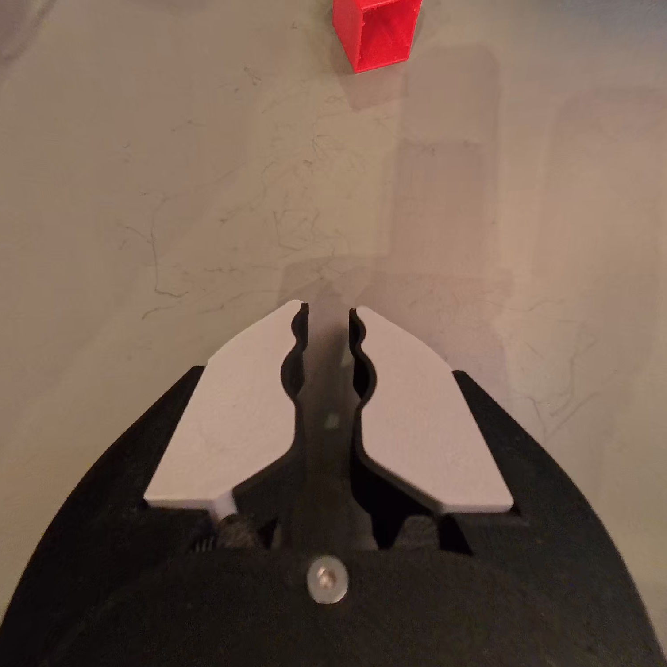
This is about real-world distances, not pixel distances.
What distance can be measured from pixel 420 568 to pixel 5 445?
0.17 meters

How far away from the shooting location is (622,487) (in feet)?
0.47

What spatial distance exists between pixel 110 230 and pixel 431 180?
0.507 feet

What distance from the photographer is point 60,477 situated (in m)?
0.14

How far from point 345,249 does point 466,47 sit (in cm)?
14.1

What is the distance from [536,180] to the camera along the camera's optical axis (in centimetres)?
17.6

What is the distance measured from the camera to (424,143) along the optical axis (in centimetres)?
18.0

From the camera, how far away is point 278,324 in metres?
0.11

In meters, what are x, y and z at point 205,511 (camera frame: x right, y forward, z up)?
(-0.023, 0.063, -0.031)

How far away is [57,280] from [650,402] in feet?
0.85

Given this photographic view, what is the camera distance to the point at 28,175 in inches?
6.64

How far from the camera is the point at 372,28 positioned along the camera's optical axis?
0.609ft

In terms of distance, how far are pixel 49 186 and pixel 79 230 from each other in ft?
0.10

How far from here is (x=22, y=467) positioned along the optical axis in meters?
0.14

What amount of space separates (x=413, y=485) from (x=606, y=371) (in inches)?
5.23

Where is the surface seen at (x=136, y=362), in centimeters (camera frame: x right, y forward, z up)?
(-8.3, 14.9, -1.2)

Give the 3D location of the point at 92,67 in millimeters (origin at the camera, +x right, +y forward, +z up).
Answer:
(-129, 186, 142)

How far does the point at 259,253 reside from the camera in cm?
16.3
